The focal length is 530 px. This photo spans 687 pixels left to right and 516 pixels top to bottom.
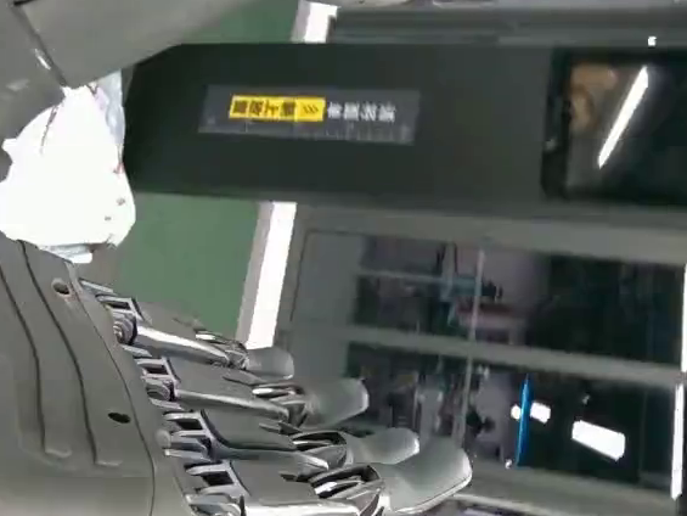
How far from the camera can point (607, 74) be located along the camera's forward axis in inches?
17.08

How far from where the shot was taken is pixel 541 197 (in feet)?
1.385

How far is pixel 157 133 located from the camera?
0.519 m

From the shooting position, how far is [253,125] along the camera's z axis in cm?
49.7

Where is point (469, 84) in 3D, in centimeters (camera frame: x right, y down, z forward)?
(11.0, -15.1, 45.9)

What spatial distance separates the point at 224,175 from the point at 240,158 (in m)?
0.022

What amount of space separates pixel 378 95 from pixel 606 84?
19.0cm

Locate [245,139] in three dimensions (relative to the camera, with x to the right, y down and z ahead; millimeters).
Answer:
(-92, -111, 495)

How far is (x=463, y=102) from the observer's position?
0.456 m

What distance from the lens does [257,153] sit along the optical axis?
489 millimetres

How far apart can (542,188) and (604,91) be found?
0.318 feet

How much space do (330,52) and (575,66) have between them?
0.217 meters

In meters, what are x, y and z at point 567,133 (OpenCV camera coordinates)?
(0.184, -0.102, 0.430)

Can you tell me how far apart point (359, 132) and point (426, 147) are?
0.204 ft

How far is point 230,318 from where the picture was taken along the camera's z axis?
83.6 cm

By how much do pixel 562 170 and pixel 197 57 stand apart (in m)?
0.363

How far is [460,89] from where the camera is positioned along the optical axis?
46.0cm

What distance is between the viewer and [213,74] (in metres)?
0.519
